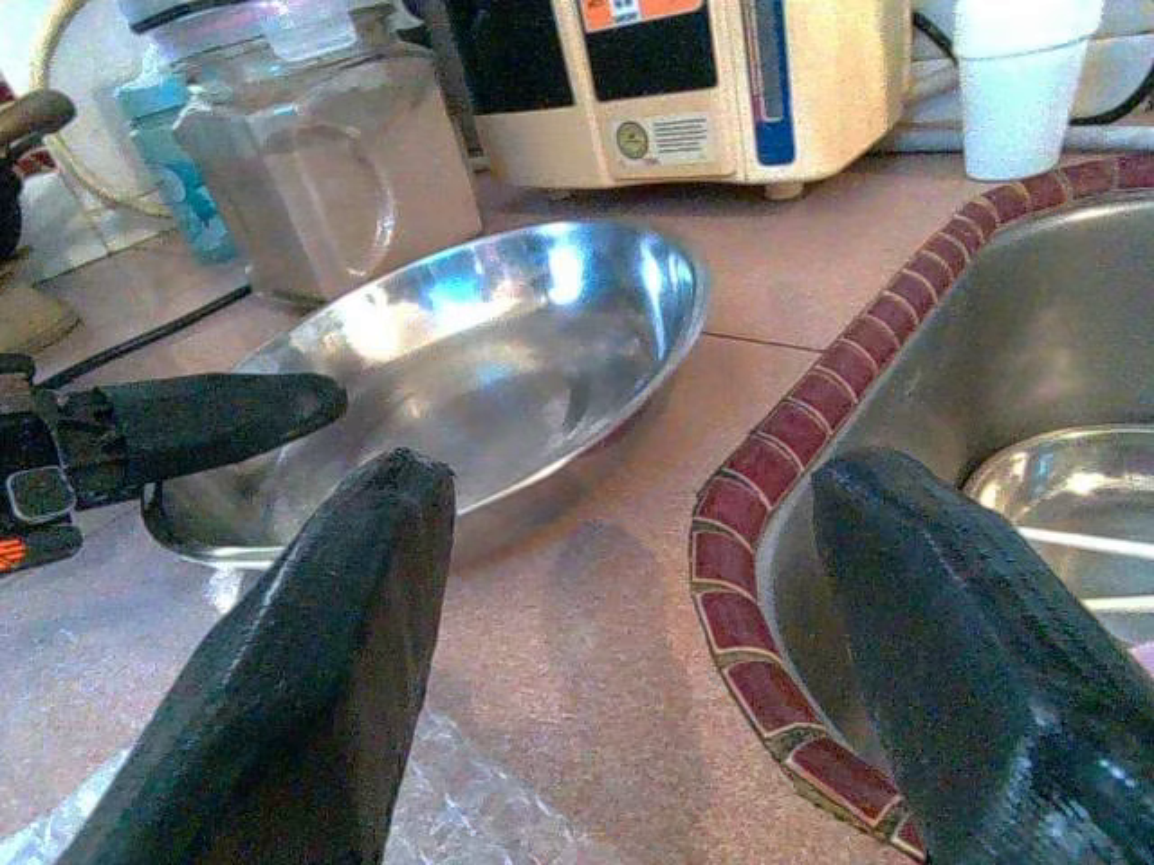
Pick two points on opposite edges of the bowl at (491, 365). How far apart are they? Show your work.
Actual size ≈ 17.8 cm
Opposite edges: (145, 519), (703, 271)
Size in pixels = √((703 - 145)² + (519 - 271)²) = 611 px
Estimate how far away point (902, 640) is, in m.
0.076
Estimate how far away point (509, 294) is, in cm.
28.5
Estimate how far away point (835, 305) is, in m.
0.271
